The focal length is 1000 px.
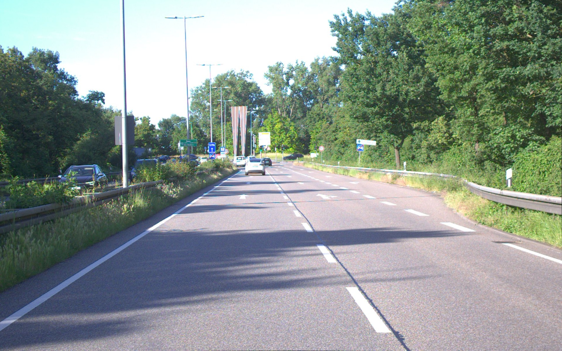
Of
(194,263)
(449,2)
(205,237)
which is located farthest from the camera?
(449,2)

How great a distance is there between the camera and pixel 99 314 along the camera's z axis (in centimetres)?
968

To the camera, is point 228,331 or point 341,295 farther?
point 341,295

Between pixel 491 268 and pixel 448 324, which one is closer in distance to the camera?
pixel 448 324

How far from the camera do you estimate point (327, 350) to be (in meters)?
7.94

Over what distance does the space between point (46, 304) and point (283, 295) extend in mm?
2528

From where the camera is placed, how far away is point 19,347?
8.04 m

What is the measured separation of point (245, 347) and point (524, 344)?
89.0 inches

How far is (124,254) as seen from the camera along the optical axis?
15.8 meters

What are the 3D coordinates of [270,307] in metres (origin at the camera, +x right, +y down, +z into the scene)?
(-0.09, 1.37, 10.22)

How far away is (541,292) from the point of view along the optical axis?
11.3m

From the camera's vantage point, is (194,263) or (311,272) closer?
(311,272)

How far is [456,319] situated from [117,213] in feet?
43.0

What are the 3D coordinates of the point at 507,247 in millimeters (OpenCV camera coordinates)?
(3820, 1265, 16801)

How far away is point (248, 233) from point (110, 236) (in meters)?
2.87

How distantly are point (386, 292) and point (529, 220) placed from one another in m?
9.07

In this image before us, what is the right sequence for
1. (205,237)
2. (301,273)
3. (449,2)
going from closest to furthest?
(301,273) < (205,237) < (449,2)

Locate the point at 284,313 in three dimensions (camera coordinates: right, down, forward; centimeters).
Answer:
(5, 138, 984)

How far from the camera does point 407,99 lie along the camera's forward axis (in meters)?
64.8

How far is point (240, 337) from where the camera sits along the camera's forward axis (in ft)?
27.9

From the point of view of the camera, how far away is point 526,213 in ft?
66.2

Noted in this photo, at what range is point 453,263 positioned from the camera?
47.1 ft

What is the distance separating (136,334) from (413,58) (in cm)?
5783
